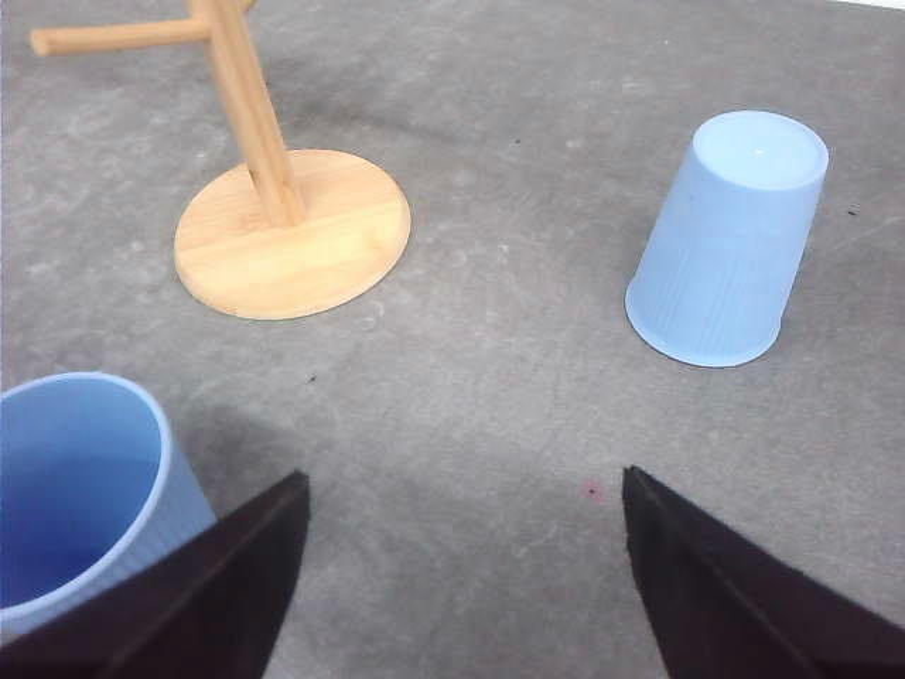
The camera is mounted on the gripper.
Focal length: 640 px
The blue cup seen at (709, 290) — how long is it?
Roughly 5.0 inches at its longest.

From where this photo was taken, how far away is the blue cup seen at (709, 290)?
The depth is 12.2 inches.

